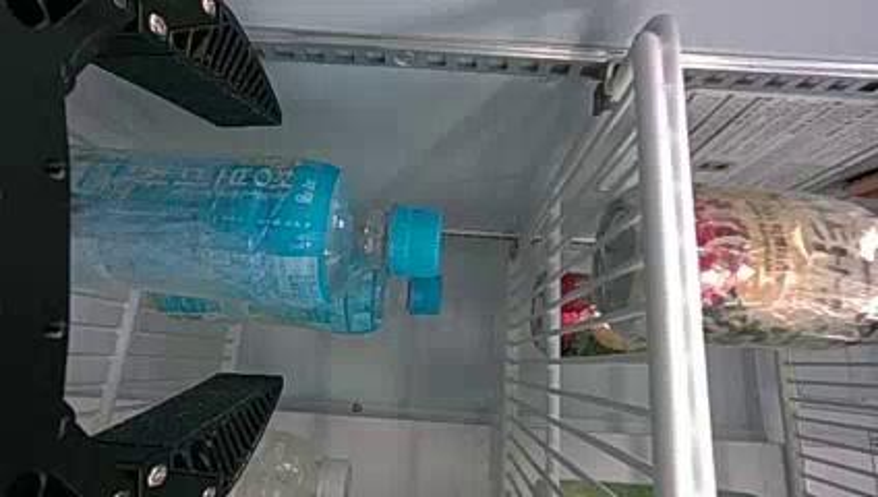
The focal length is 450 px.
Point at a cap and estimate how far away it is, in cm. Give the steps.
Position in the image: (415, 222)
Edges: (416, 208), (416, 276)
Span in the image = 276 - 208 = 68 px
Physical span ≈ 2.9 cm
Distance = focal length · physical span / span in the image = 450 · 2.9 / 68 = 19.2 cm
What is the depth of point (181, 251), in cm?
18.0
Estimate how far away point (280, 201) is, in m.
0.17
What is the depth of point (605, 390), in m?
0.47
